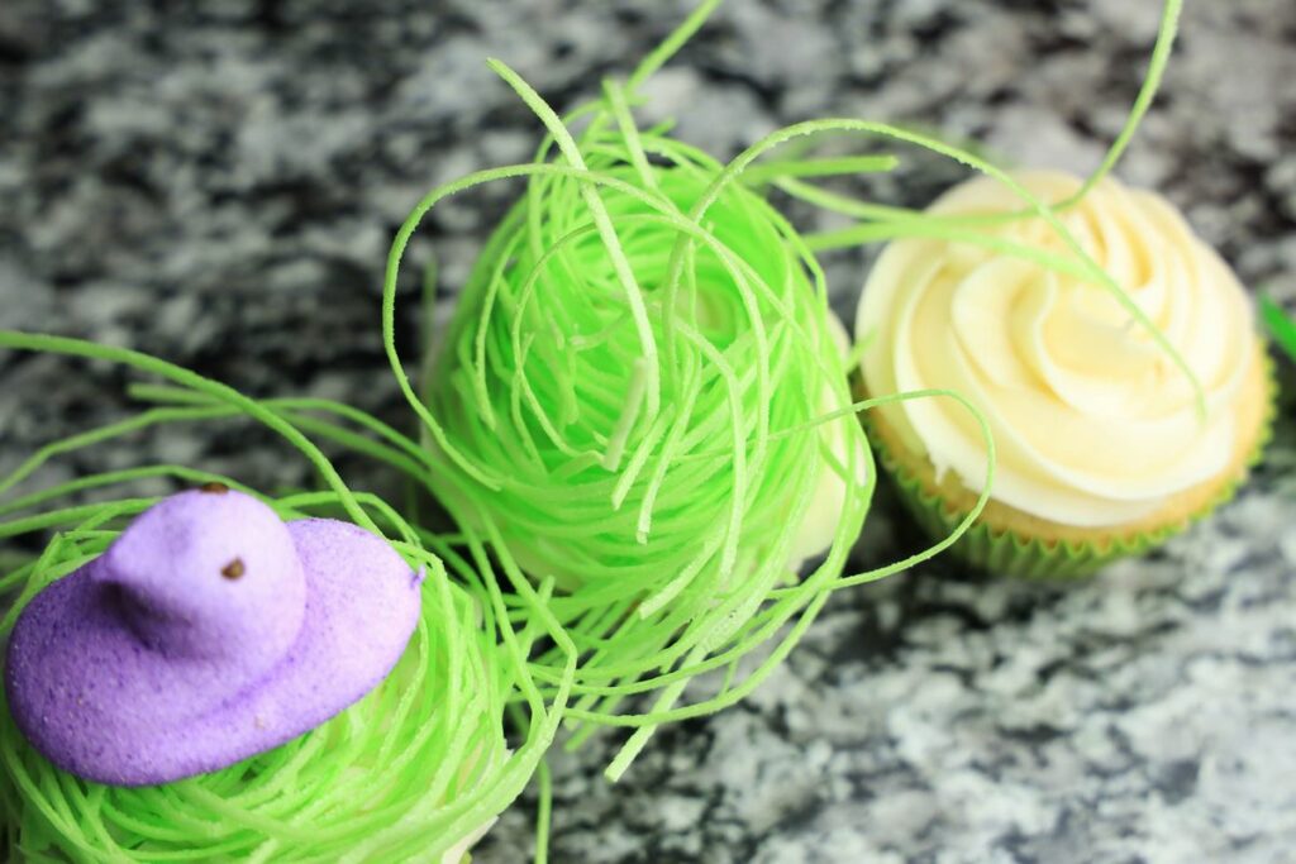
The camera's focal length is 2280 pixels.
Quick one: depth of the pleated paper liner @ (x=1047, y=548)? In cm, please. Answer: 37.3 cm
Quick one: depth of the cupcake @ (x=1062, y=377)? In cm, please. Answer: 36.3 cm
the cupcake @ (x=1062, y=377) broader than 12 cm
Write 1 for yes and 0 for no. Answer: 0
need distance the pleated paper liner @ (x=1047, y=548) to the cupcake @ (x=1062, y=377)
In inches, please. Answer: 1.2 in
